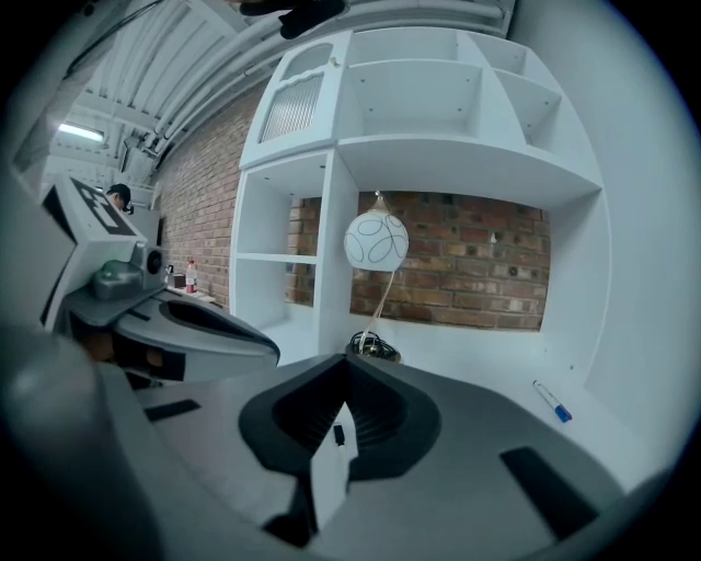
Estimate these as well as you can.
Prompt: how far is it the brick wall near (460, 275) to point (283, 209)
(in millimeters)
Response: 669 mm

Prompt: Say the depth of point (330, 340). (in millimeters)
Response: 394 mm

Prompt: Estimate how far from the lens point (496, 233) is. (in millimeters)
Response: 454 mm

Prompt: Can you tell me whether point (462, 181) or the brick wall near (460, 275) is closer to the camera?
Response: Point (462, 181)

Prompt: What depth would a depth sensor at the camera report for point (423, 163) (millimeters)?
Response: 329 mm

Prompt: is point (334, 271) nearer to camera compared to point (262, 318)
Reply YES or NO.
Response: YES

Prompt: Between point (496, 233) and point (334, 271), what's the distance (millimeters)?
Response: 569 mm

